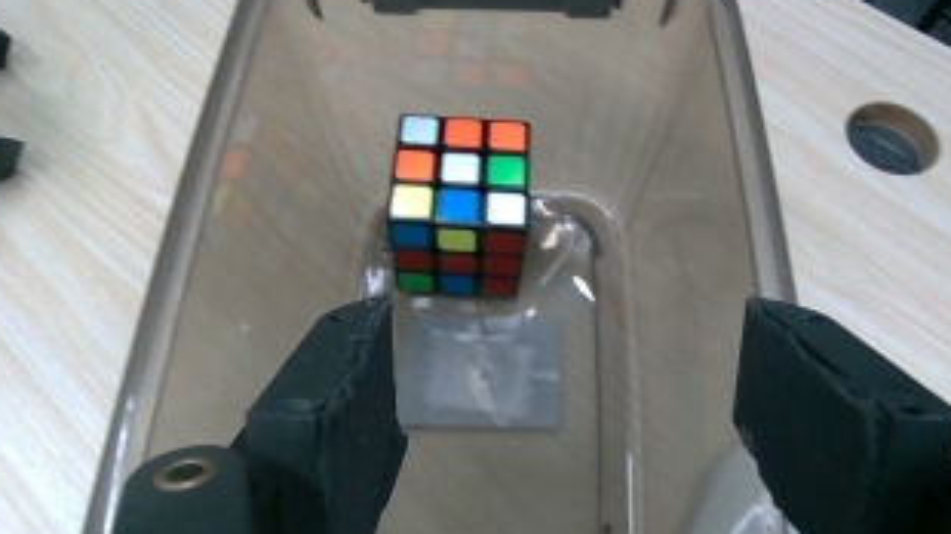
[request] distance camera the scrambled puzzle cube
1) 89.2 cm
2) 59.3 cm
3) 26.2 cm
4) 39.4 cm
[reply] 3)
[request] Can you estimate how wide the scrambled puzzle cube actually is?
1) 3.1 cm
2) 5.4 cm
[reply] 2)
[request] What does the scrambled puzzle cube measure lengthwise?
1) 3.4 cm
2) 2.2 cm
3) 5.1 cm
4) 7.6 cm
[reply] 4)
